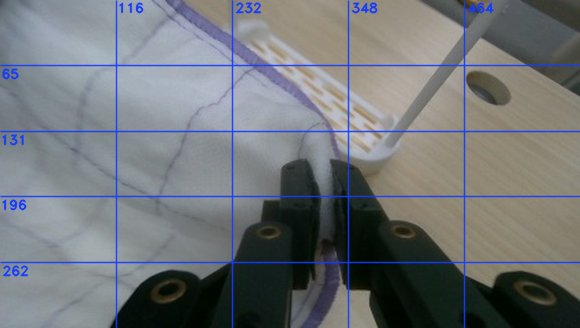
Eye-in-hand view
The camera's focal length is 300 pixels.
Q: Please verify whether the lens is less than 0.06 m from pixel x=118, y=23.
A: no
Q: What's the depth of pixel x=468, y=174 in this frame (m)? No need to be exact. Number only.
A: 0.24
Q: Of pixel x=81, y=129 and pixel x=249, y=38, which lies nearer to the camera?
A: pixel x=81, y=129
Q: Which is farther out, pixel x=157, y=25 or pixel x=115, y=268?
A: pixel x=115, y=268
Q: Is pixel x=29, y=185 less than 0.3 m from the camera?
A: yes
